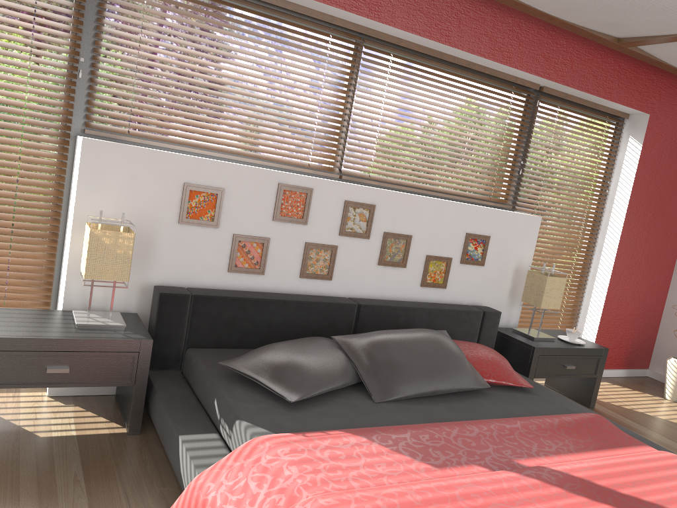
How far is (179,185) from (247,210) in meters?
0.37

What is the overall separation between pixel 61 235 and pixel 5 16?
1017 millimetres

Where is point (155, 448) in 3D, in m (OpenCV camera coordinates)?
(-0.75, 0.80, 2.42)

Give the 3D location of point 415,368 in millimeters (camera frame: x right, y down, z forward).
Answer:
(352, 524, 2679)

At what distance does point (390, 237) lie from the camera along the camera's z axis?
3438mm

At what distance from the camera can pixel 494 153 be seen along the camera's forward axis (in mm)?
4037

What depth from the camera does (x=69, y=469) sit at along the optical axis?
7.11 feet

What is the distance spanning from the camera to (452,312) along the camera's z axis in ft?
11.6

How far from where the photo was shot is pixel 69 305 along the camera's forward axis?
269 cm

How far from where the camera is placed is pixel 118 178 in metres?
2.69

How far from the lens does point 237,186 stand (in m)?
2.96

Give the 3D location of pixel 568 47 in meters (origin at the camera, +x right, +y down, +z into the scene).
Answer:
(1.55, -1.38, 3.94)

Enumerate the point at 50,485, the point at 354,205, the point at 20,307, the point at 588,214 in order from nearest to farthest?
the point at 50,485, the point at 20,307, the point at 354,205, the point at 588,214

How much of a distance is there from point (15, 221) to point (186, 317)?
3.14 feet

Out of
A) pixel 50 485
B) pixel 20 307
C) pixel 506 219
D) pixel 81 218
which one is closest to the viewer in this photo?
pixel 50 485

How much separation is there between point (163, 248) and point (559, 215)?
119 inches

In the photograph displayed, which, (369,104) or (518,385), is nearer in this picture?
(518,385)

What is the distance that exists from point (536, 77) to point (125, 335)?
9.97 ft

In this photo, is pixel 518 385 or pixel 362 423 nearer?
pixel 362 423

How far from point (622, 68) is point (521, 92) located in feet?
2.59

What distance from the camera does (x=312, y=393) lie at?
7.80 ft

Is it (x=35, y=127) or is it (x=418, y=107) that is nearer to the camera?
(x=35, y=127)

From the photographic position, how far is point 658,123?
14.8ft
